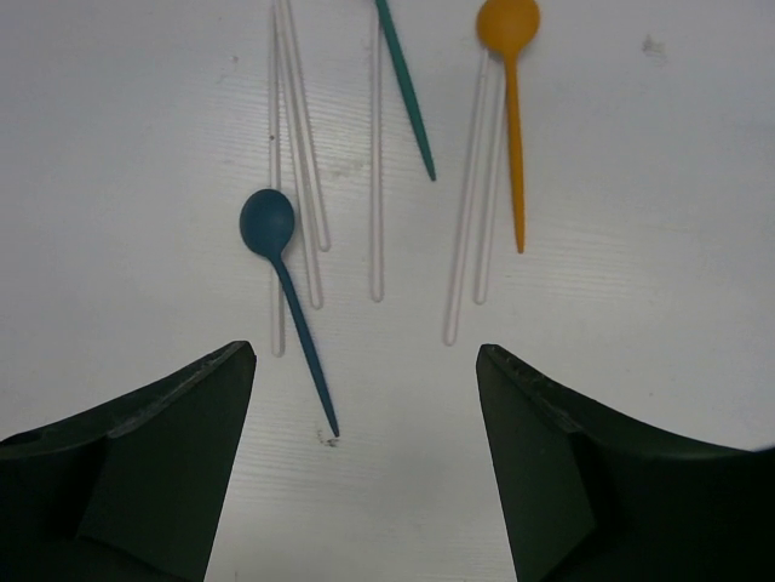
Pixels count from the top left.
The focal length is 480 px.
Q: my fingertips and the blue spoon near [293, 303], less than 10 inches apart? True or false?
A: true
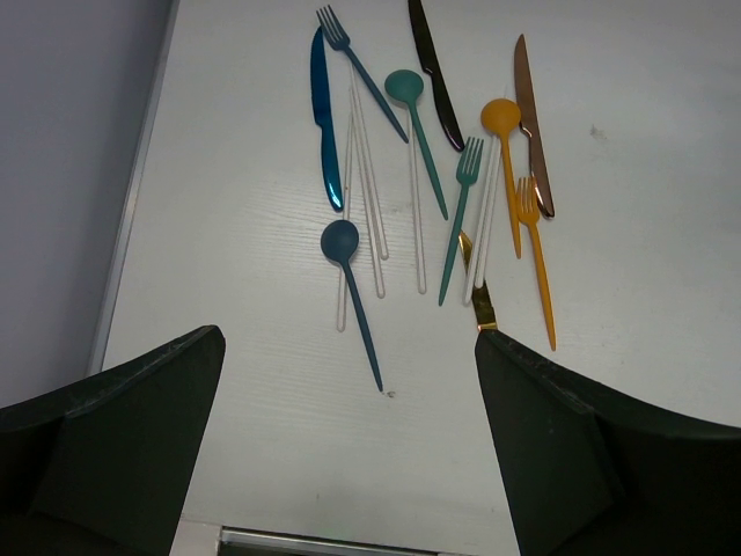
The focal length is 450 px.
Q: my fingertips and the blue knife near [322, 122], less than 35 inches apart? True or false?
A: true
